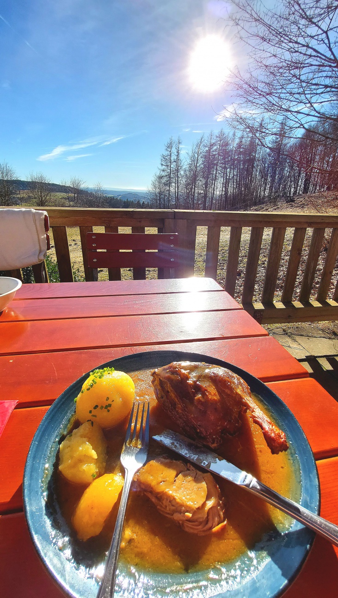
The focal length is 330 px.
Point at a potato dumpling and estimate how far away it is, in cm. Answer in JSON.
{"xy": [96, 505], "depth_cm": 26.1}
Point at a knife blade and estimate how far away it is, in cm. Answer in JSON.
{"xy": [203, 457], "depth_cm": 30.9}
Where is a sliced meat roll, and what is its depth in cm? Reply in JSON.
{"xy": [183, 494], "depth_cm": 27.4}
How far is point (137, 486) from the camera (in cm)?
28.6
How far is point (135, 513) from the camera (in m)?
0.273
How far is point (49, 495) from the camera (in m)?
0.279
